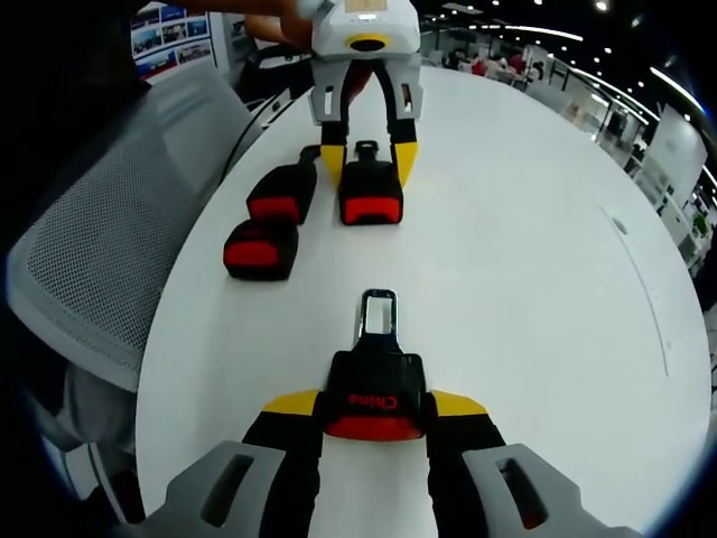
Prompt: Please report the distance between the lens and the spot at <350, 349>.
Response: 15.1cm

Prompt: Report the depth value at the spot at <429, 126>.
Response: 34.8cm

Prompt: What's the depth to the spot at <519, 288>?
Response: 17.5cm

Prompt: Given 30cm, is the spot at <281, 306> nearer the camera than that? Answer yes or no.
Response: yes

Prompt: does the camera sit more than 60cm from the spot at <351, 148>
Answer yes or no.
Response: no

